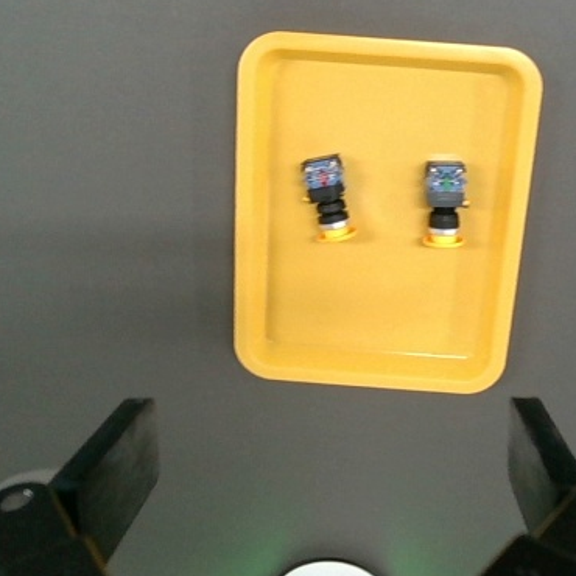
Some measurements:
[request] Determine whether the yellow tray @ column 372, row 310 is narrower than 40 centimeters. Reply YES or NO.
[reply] YES.
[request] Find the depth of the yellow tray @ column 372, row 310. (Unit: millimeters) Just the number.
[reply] 600
